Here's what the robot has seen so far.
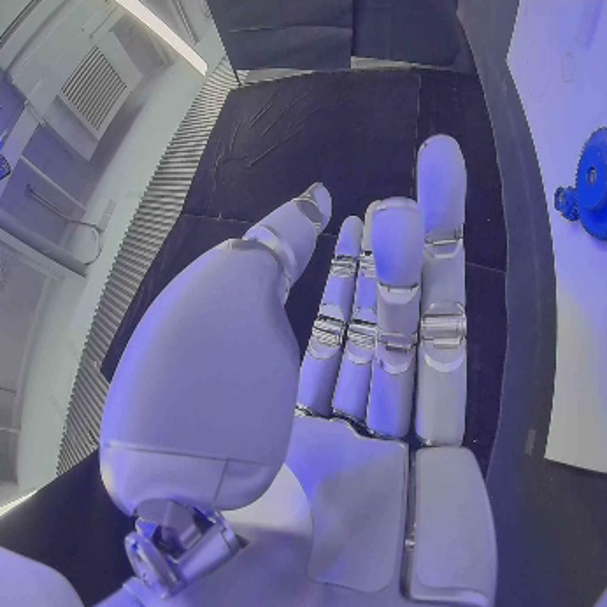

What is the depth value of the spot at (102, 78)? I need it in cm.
117.8 cm.
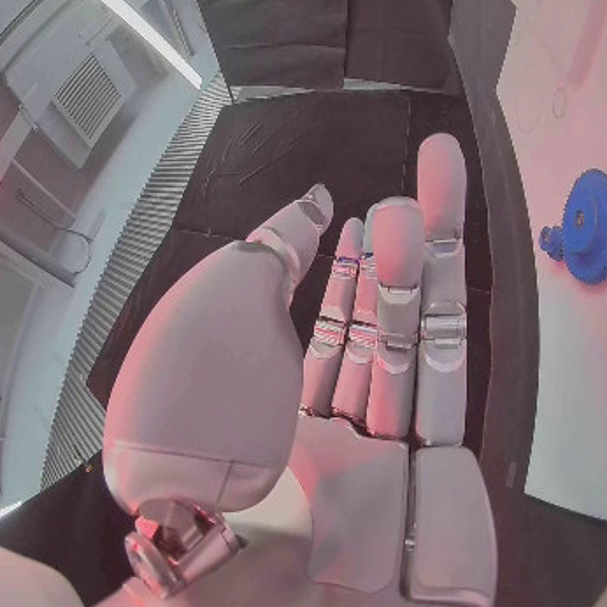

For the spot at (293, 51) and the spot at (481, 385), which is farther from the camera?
The spot at (293, 51).
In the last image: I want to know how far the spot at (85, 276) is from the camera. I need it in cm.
115.4 cm.
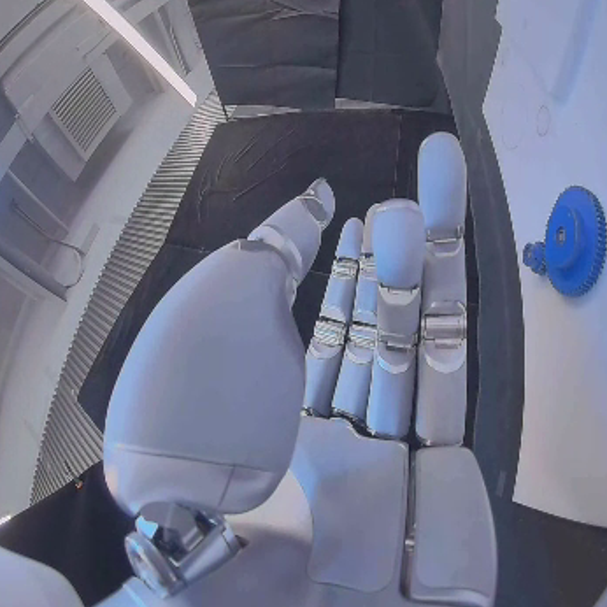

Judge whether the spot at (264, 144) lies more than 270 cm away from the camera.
No.
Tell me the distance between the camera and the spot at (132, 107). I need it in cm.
174.9 cm.
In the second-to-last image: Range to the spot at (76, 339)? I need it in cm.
101.5 cm.
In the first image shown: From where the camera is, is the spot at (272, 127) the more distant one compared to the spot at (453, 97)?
Yes.
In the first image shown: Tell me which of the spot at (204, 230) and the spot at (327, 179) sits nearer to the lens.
The spot at (327, 179).
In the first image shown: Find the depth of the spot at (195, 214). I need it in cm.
104.4 cm.
